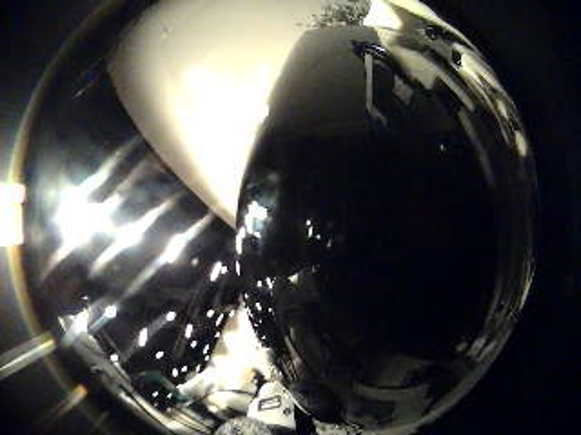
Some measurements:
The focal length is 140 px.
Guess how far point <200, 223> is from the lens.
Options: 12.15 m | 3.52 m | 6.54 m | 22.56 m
3.52 m
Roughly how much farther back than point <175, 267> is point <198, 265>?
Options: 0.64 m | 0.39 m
0.64 m
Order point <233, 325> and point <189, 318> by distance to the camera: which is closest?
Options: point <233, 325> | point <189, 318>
point <189, 318>
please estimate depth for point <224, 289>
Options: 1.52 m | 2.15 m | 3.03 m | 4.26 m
4.26 m
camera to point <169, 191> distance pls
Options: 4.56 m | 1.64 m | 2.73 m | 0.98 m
2.73 m
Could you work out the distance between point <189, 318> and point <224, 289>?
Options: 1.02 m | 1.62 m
1.62 m
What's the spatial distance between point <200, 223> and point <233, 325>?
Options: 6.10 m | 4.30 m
4.30 m
